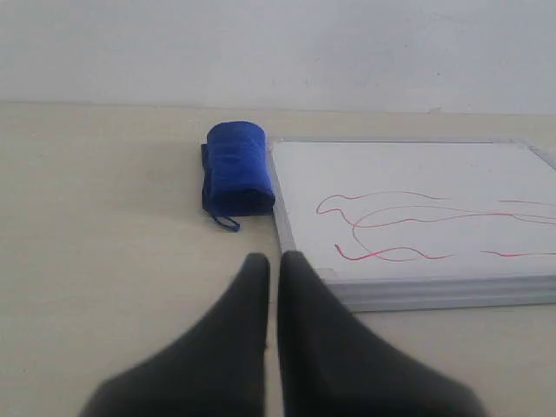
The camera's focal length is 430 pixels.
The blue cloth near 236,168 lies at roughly 448 millimeters from the camera.
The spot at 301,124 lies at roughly 644 millimeters from the camera.
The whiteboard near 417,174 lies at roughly 539 millimeters from the camera.
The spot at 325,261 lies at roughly 394 millimeters from the camera.
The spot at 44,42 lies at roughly 586 millimeters from the camera.
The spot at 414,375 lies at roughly 62 millimeters from the camera.
